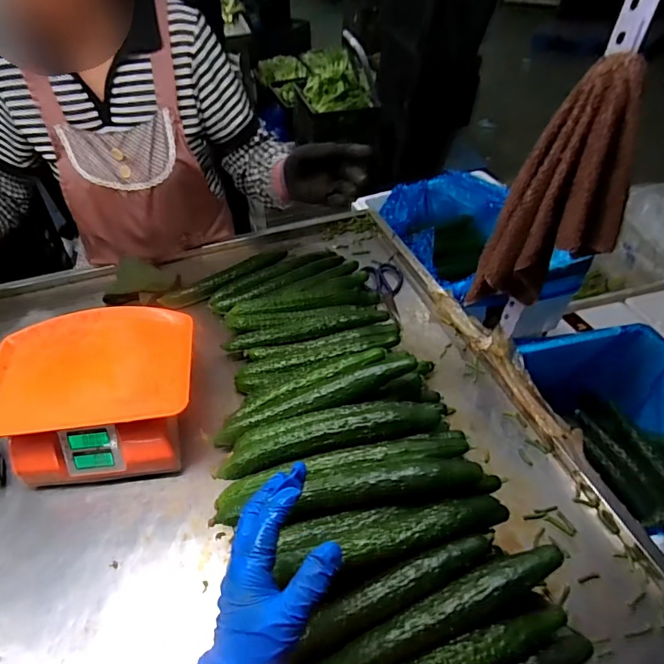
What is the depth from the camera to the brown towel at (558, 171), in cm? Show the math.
Opposite edges: (635, 52), (522, 304)
Real size across the line of sight ≈ 32.1 cm
Size in pixels = √((635 − 522)² + (304 − 52)²) = 276 px
Focal length ≈ 440 px
Distance = focal length × real size ÷ size in pixels = 440 × 32.1 ÷ 276 = 51.2 cm
